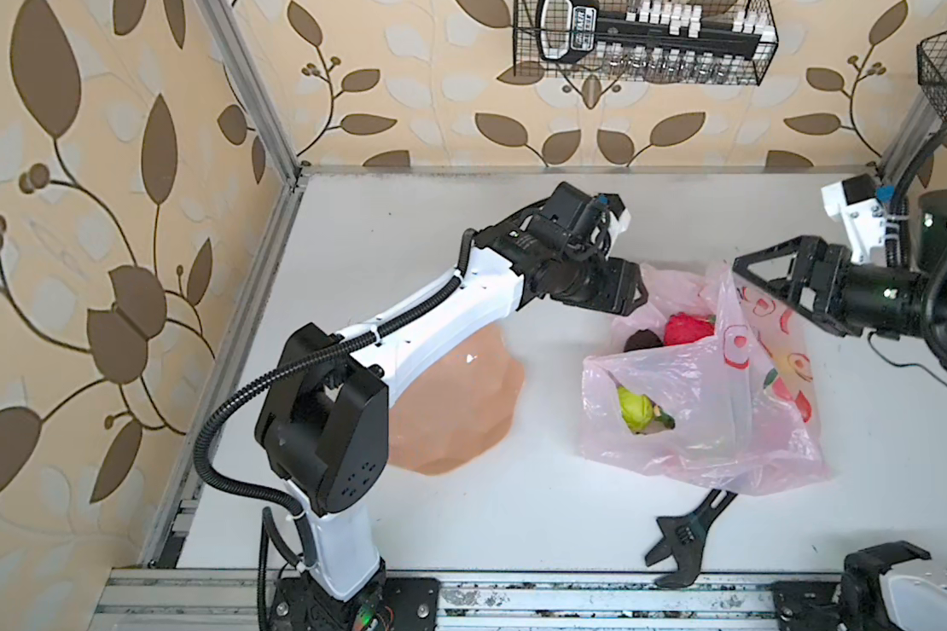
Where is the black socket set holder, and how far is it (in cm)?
(572, 24), 85.4 cm
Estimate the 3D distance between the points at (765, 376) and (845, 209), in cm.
29.8
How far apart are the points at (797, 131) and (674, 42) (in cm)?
46.3
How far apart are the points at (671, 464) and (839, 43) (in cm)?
73.3
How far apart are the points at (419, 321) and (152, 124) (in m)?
0.587
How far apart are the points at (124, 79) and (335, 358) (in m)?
0.572
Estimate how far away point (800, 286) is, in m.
0.554
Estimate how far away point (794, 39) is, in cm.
103.8
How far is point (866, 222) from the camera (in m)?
0.589
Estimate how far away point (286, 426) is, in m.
0.494
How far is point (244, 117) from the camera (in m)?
1.126
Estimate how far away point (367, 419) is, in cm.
46.0
